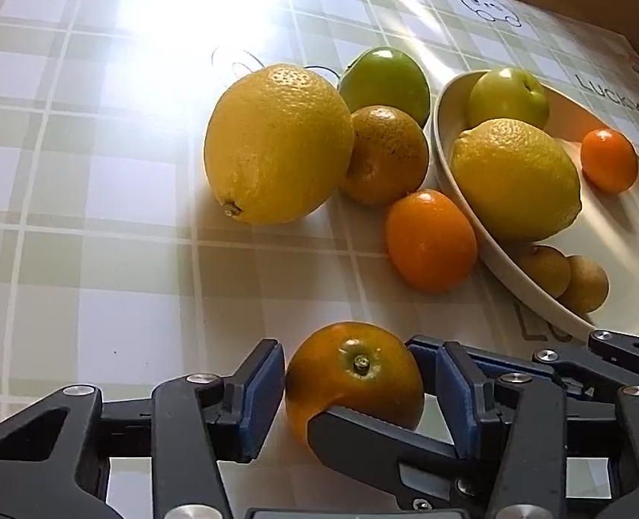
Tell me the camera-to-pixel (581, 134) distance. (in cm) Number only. 34.0
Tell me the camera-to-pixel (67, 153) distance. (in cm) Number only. 20.2
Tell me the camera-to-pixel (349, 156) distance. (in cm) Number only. 20.6
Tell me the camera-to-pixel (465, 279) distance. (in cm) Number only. 24.3
